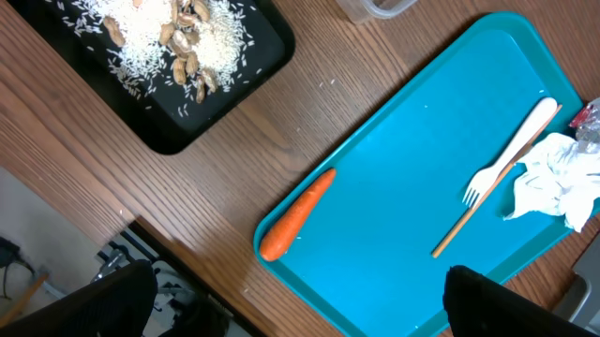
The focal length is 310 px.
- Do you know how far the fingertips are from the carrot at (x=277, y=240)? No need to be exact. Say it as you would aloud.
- Twenty-seven centimetres.
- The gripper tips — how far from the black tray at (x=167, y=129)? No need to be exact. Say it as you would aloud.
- Thirty centimetres.
